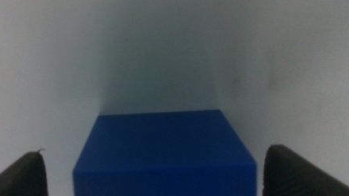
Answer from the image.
What would it take, sideways and vertically, for the arm to point at the blue cube at (164, 170) (centimeters)? A rough figure will do. Answer: 0 centimeters right; 1 centimeter up
